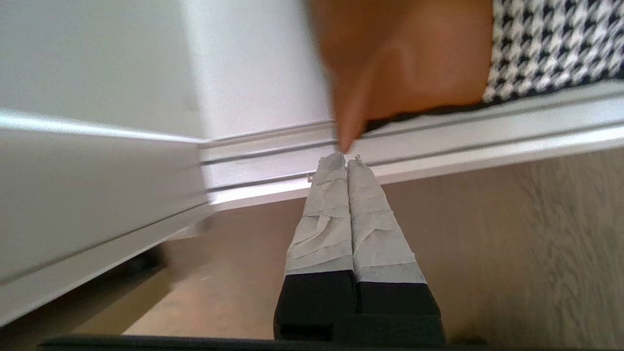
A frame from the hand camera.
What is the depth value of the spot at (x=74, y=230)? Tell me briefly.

8.8 in or so.

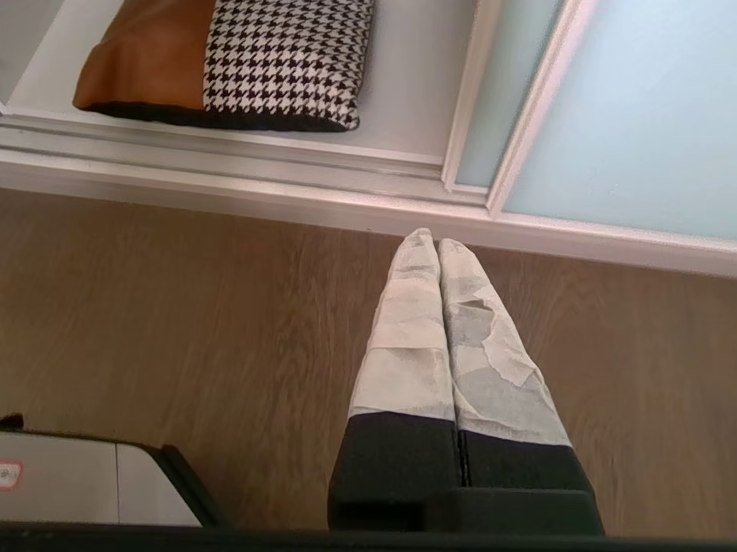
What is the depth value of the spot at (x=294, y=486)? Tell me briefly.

26.9 in or so.

